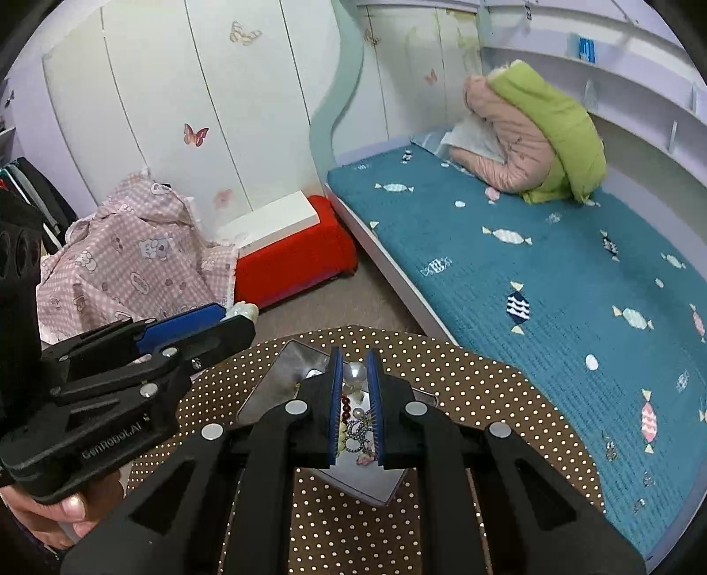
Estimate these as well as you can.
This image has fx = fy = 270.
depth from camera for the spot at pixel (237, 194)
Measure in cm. 120.9
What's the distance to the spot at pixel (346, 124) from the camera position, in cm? 117.3
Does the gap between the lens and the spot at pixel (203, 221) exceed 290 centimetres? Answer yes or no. No
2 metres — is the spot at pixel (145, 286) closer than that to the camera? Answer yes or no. Yes
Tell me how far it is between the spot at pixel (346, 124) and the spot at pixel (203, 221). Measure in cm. 86.8
